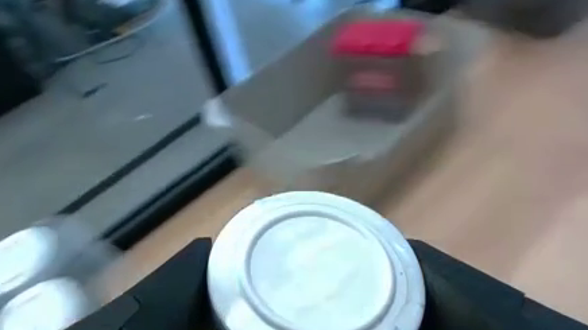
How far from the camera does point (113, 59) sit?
247.8 centimetres

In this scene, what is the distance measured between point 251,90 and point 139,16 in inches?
107.96

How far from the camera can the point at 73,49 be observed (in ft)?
8.76

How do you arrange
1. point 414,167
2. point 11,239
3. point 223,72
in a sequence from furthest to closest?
1. point 223,72
2. point 414,167
3. point 11,239

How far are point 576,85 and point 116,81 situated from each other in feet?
7.39

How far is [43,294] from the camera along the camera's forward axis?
21.3 cm

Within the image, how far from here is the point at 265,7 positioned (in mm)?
2700

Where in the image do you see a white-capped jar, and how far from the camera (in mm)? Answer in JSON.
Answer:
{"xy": [313, 274], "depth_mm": 87}

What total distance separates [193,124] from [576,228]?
1.72 metres

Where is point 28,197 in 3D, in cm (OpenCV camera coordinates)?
(-112.1, 13.5, 174.2)

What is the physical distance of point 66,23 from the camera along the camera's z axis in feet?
9.31

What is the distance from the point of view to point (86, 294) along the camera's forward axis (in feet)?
0.72

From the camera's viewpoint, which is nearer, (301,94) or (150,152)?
(301,94)

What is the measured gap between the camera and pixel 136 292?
0.07 meters

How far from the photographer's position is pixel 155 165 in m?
1.75

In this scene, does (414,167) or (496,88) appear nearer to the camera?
(414,167)

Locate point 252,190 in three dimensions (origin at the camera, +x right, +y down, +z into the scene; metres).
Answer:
(-0.039, 0.024, 0.398)

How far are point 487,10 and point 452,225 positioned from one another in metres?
0.29
